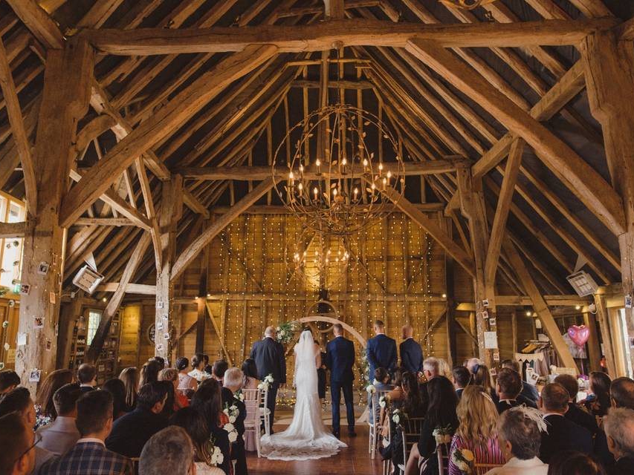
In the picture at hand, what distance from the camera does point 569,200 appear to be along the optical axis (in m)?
7.96

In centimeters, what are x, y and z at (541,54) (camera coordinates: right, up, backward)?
(304, 248, -636)

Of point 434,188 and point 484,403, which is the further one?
point 434,188

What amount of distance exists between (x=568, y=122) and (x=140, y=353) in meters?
11.7

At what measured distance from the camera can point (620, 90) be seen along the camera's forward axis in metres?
5.37

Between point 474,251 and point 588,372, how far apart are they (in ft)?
14.1

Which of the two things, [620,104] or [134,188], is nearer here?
[620,104]

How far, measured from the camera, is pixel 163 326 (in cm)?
907

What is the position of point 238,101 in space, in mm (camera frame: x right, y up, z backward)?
(-1624, 2838, -9830)

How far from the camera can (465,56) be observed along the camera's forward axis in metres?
7.37

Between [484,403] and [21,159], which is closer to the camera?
[484,403]

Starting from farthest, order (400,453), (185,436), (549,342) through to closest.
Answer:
(549,342) → (400,453) → (185,436)

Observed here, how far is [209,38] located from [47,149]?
236 centimetres

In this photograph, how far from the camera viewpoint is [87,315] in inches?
470

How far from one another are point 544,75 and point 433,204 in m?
6.11

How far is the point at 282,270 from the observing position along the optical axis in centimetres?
1306

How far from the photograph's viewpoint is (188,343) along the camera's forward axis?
13.0 meters

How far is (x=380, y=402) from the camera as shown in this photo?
17.3 ft

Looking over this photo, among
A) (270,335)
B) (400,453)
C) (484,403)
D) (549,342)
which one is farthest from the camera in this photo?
(549,342)

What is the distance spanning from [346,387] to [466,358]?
5710 mm

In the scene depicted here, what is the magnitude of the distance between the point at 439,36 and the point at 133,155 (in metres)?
4.04

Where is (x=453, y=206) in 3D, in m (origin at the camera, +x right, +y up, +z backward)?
(3.38, 0.76, -11.63)

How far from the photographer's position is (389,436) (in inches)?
196
